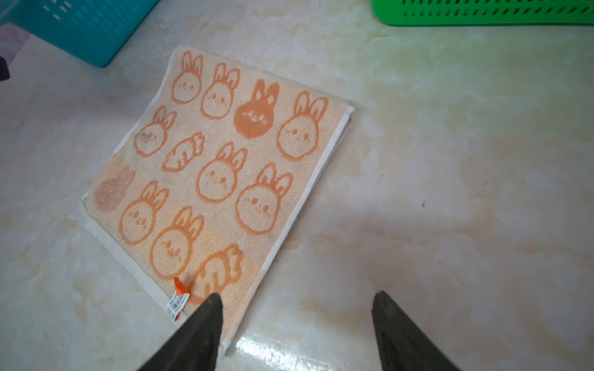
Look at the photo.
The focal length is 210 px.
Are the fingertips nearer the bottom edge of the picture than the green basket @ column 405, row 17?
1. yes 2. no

1

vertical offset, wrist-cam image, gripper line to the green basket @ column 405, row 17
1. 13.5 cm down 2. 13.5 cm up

2

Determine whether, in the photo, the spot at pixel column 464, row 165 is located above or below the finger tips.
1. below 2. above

2

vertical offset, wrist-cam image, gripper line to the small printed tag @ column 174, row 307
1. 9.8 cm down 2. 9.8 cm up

1

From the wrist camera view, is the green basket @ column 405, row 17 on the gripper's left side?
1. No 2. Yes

1

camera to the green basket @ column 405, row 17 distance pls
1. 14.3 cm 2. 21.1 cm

2

